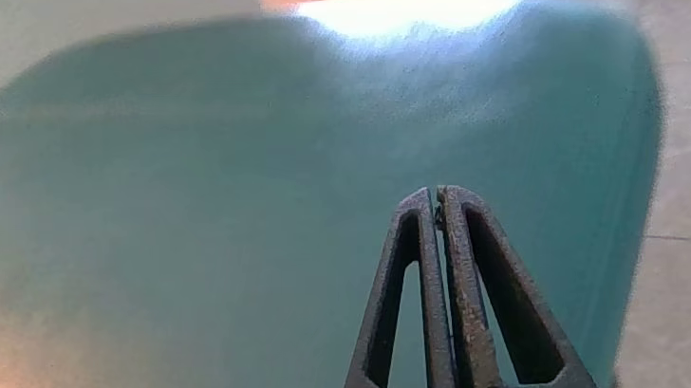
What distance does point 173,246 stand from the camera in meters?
0.228

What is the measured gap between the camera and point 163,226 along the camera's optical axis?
23.9 centimetres

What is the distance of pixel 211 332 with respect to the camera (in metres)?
0.201

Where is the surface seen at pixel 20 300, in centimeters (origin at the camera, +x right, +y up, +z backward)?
(-11.9, -3.9, -23.2)

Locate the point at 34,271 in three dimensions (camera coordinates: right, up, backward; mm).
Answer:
(-119, -30, -242)

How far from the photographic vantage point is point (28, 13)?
72.2 centimetres

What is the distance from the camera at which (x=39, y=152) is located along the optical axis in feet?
1.049

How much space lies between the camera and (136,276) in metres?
0.221

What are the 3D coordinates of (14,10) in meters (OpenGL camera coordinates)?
(-0.362, 0.201, -0.707)

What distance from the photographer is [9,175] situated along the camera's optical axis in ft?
1.021

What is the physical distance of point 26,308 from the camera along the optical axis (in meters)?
0.227

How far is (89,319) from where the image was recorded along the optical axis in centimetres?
21.4
